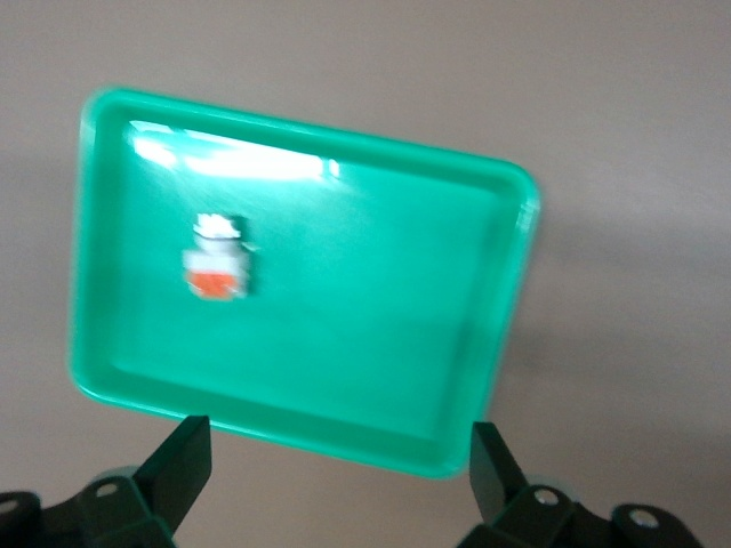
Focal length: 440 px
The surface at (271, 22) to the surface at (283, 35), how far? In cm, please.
Around 1.3 centimetres.
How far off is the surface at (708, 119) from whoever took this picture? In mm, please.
Around 310 millimetres.
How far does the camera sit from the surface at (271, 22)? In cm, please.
Around 31.9 centimetres.
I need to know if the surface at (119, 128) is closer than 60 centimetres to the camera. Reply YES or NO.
YES.
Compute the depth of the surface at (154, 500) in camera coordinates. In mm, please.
Around 113 millimetres.
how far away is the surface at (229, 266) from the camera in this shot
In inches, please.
Around 12.9 inches.
